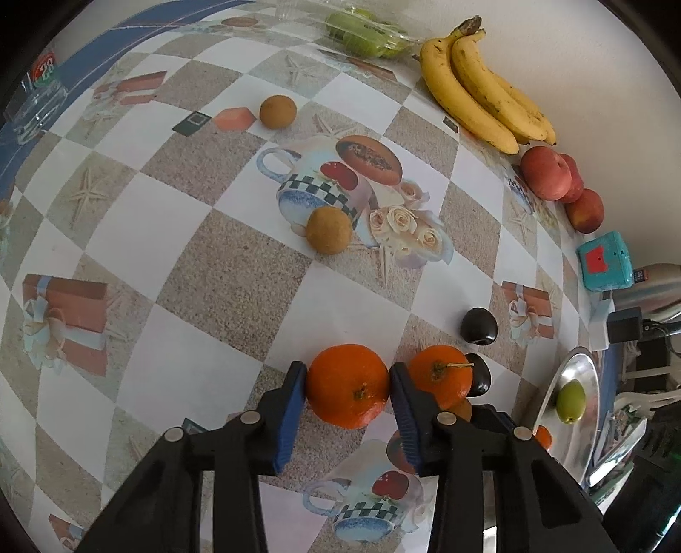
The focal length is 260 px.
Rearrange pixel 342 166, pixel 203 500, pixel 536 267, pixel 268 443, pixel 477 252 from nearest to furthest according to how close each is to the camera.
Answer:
pixel 268 443 < pixel 203 500 < pixel 342 166 < pixel 477 252 < pixel 536 267

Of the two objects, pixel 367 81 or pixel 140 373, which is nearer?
pixel 140 373

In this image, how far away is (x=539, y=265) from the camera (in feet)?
0.719

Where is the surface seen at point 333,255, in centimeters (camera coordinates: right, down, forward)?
(-0.6, -2.5, 14.6)

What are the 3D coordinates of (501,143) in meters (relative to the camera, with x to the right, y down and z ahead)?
(0.177, -0.177, 0.218)

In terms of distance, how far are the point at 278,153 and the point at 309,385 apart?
139 mm

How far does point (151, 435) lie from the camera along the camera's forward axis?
0.093 metres

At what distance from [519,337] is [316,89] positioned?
273 mm

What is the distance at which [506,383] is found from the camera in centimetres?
17.6

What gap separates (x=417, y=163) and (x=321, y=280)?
0.127 metres

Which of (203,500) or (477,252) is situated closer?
(203,500)

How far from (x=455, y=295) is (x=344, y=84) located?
8.03 inches

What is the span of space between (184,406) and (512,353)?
23.3 cm

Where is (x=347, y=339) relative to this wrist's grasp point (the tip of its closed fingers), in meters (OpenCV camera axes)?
(0.002, -0.013, 0.009)

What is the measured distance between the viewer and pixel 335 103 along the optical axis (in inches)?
6.59

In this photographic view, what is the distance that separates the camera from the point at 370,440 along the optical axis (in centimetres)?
13.2

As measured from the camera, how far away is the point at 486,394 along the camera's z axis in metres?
0.167

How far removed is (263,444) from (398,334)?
0.102 metres

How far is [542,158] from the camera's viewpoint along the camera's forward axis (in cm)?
21.3

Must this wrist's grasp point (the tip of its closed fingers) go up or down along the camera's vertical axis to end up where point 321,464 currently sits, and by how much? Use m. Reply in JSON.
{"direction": "down", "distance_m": 0.054}

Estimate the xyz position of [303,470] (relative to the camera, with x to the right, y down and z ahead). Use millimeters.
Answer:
(-22, 90, 116)

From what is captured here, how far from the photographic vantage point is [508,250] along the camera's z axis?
201mm

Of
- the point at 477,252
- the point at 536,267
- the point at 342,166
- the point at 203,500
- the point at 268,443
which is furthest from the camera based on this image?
the point at 536,267

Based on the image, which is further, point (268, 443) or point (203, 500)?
point (203, 500)

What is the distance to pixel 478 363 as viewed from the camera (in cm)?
14.4

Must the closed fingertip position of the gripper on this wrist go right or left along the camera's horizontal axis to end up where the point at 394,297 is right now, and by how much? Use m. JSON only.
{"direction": "right", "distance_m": 0.029}

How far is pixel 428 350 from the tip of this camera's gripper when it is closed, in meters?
0.045
